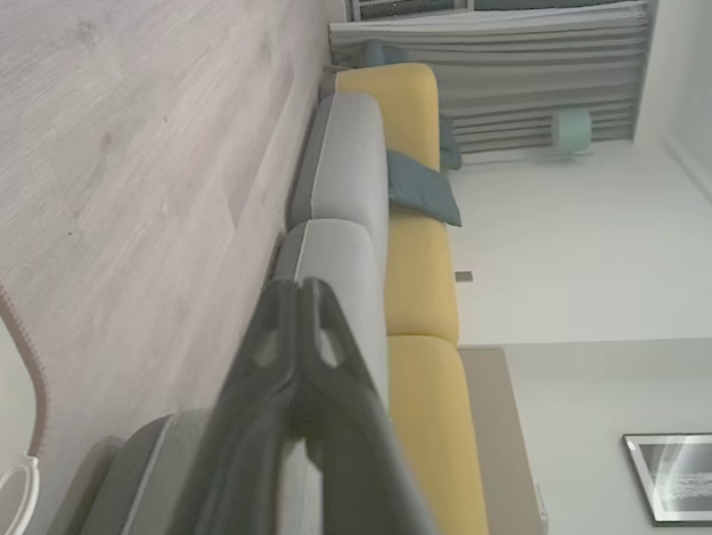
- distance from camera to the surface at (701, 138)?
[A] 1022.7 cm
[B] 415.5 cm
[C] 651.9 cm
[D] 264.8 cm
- B
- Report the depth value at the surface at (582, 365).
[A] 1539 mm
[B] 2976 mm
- B
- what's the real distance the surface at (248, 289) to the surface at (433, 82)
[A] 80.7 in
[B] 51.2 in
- A
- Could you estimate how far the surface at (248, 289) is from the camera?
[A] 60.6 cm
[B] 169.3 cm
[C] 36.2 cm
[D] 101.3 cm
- B
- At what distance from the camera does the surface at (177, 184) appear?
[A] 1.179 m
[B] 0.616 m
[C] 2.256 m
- A
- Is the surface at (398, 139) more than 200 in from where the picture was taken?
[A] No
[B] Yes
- A
